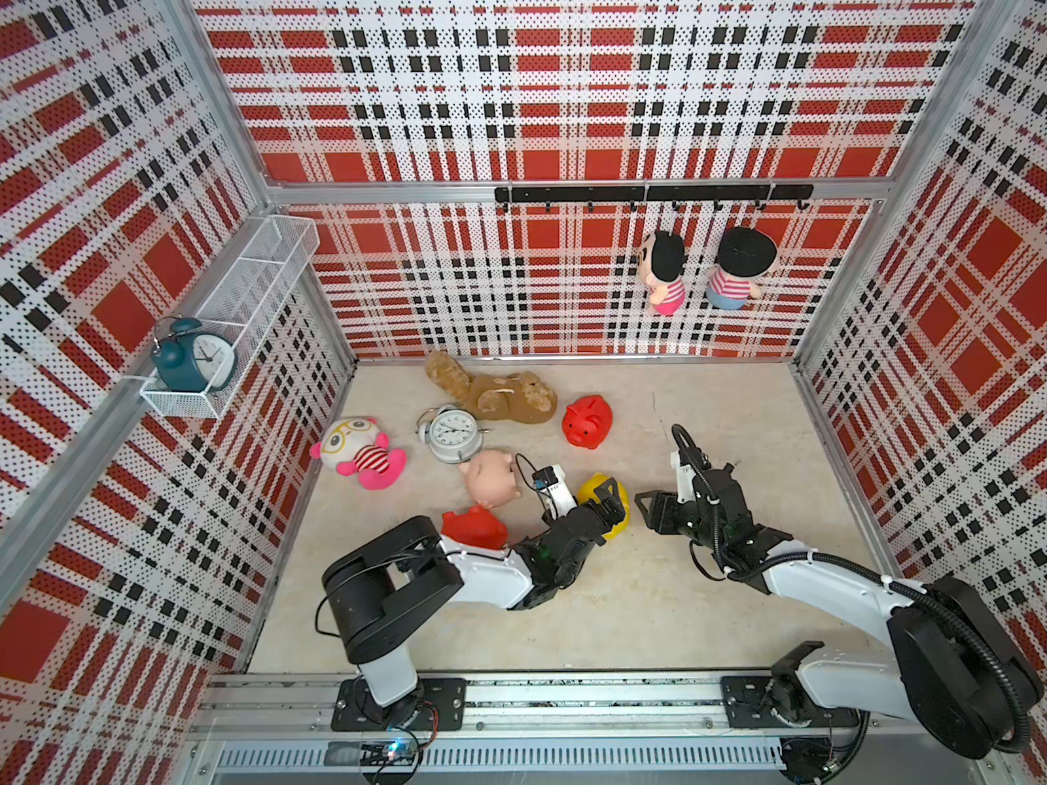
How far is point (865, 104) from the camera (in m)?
0.816
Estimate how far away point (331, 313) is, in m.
1.153
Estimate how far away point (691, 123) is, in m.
0.841
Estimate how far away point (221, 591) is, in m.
0.809
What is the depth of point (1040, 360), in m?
0.664
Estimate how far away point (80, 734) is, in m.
0.567
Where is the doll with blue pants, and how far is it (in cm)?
(744, 254), 94.1 cm
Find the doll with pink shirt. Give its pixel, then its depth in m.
(661, 254), 0.944 m
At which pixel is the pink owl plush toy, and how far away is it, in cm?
(354, 443), 99.1 cm
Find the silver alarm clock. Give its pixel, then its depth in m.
(451, 433), 1.047 m
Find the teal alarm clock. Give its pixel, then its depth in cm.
(188, 358), 62.3 cm
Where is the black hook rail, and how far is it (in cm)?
(760, 193), 90.5 cm
